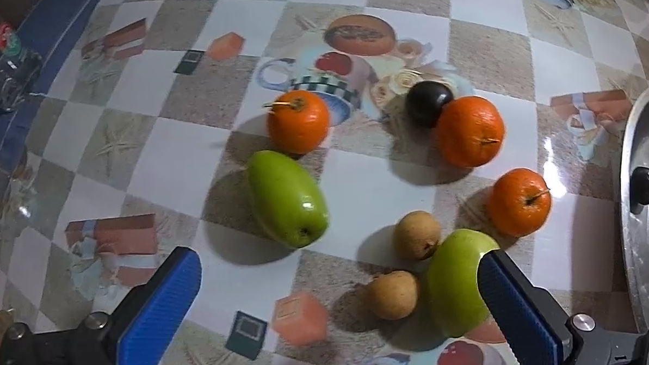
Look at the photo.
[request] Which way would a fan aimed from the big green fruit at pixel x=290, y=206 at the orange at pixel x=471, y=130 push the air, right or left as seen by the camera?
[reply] Right
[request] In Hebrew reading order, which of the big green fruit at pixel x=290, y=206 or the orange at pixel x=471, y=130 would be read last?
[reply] The big green fruit
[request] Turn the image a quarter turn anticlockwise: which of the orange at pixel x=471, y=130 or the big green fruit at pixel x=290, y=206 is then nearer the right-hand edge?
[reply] The big green fruit
